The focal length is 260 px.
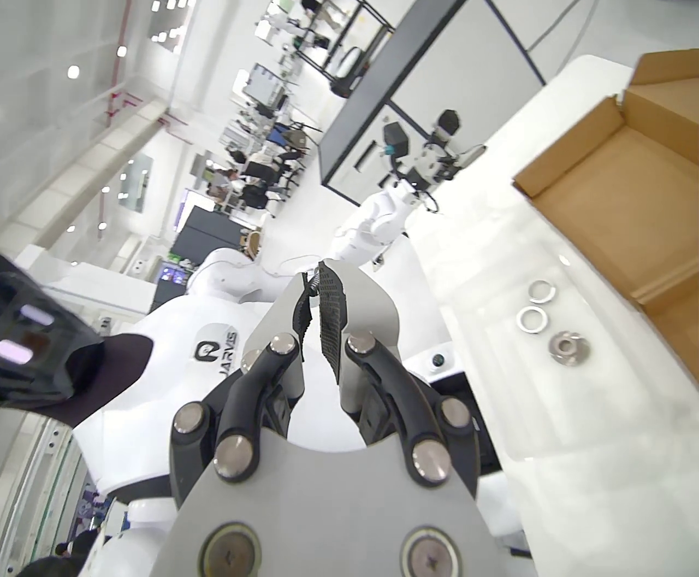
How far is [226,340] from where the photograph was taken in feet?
1.25

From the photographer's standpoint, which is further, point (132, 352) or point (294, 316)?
point (132, 352)

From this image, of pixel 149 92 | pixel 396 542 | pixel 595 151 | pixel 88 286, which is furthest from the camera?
pixel 149 92

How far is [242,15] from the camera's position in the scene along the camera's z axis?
455.0 centimetres

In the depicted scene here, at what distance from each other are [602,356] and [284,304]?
507 millimetres

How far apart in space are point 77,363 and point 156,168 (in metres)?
7.18

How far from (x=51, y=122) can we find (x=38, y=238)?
191.7cm

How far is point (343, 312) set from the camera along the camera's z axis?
0.338 feet

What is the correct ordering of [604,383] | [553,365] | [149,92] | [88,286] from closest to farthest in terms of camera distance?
[604,383] < [553,365] < [88,286] < [149,92]

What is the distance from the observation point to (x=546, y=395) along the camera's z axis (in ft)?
1.33

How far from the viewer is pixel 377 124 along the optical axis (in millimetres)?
874

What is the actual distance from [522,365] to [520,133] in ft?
1.83

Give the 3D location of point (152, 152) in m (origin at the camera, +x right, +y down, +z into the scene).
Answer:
(-4.072, -2.862, 5.819)

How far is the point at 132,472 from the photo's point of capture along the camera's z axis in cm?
29.7

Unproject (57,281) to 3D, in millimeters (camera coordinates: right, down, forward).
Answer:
(-4476, 19, 4121)

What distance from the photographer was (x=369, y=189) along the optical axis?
1047 millimetres

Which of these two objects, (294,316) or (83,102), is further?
(83,102)

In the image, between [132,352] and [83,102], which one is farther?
[83,102]

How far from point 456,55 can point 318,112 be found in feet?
14.08

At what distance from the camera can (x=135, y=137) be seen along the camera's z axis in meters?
5.22

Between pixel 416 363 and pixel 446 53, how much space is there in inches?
41.93

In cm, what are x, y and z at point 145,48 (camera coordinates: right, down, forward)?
(-376.3, -467.9, 496.9)

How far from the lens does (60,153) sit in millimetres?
4417
